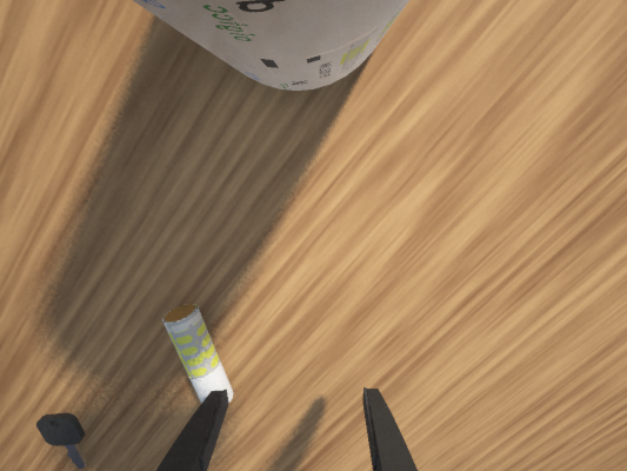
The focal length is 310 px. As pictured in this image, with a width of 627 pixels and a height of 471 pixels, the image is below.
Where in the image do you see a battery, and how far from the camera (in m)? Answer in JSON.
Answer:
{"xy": [197, 351], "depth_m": 0.134}

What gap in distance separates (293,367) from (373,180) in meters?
0.10

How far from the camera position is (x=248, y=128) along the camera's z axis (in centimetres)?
11.7

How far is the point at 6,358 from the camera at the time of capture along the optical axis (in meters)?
0.15

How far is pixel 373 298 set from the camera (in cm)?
13.9

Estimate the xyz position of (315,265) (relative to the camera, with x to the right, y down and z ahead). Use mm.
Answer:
(1, 13, 134)

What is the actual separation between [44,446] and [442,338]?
217mm

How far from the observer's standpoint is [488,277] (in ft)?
0.44

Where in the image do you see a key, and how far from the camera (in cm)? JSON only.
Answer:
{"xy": [64, 435], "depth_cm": 16.6}

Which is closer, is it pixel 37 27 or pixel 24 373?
pixel 37 27

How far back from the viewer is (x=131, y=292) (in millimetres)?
140

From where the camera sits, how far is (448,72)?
10.9 cm

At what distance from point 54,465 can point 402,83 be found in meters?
0.26

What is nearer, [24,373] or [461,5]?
[461,5]

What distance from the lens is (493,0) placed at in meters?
0.10

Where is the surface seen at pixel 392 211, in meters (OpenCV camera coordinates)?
(0.032, -0.010, 0.126)

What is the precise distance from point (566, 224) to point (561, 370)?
7.9cm

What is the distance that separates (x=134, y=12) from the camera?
10.6 centimetres
